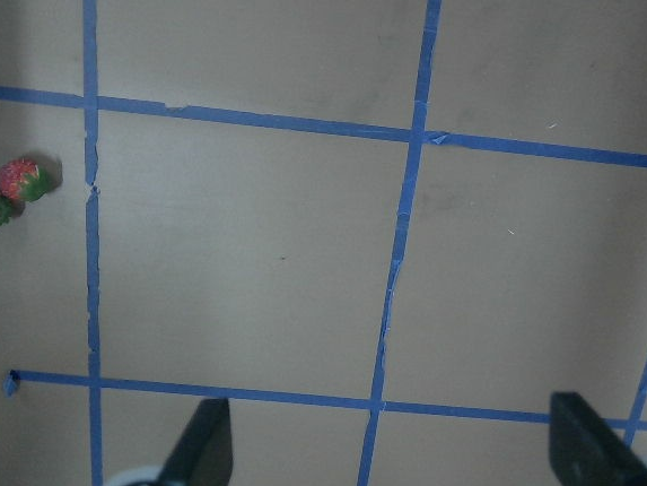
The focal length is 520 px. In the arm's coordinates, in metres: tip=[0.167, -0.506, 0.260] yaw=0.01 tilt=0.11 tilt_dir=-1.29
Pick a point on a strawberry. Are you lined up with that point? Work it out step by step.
Strawberry: pixel (23, 180)
Where the gripper would land: (355, 223)
Error right in the picture ≈ -0.238 m
Error up in the picture ≈ 0.044 m
Picture right, in the arm's axes = (cos(yaw), sin(yaw)) = (cos(0.01), sin(0.01)) = (1.000, 0.010)
Picture up, in the arm's axes = (-sin(yaw), cos(yaw)) = (-0.010, 1.000)
Move = error right · picture right + error up · picture up = -0.238 · (1.000, 0.010) + 0.044 · (-0.010, 1.000) = (-0.238, 0.042) m
Goal = tip + move = (0.167, -0.506) + (-0.238, 0.042) = (-0.071, -0.464) m
Length of the move = √((-0.238)² + 0.042²) = 0.242 m
Lined up (within 0.02 m)? 0.242 ≥ 0.02, so no
